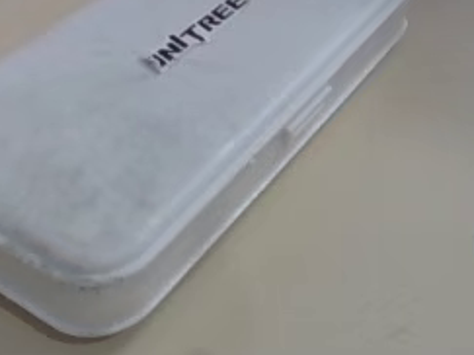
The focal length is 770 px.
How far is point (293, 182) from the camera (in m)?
0.226
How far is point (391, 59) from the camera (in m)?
0.268
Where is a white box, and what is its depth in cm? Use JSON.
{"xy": [100, 157], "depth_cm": 18.4}
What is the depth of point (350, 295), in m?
0.198
